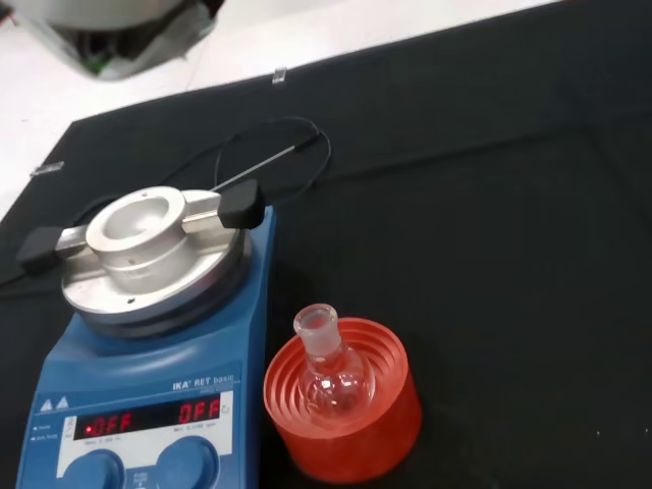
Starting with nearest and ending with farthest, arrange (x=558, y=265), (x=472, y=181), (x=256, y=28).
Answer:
(x=558, y=265)
(x=472, y=181)
(x=256, y=28)

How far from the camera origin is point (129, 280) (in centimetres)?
44.5

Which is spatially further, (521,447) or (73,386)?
(73,386)

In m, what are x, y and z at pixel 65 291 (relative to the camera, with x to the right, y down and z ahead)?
(-0.192, 0.034, 0.458)

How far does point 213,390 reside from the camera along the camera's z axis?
402 millimetres

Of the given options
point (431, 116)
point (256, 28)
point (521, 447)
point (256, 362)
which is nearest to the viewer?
point (521, 447)

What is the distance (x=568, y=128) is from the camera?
0.611 m

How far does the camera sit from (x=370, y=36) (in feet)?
8.603

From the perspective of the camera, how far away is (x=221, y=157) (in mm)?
752

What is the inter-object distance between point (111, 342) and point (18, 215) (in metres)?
0.404

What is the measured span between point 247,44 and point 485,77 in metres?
2.412

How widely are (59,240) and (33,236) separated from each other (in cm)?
2.6

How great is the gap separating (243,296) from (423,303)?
13.9 centimetres

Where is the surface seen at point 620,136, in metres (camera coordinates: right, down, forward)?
(0.270, -0.101, 0.581)

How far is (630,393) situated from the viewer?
15.01 inches

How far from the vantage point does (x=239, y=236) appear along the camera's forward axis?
46.1cm

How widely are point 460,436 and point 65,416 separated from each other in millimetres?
259

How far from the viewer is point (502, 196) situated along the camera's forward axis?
21.99 inches

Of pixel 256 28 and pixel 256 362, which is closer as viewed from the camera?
pixel 256 362

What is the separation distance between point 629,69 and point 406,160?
0.846 feet

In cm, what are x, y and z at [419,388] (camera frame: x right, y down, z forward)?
(6.2, 9.8, 42.4)

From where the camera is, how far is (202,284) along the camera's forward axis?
1.425 ft

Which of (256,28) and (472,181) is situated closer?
(472,181)
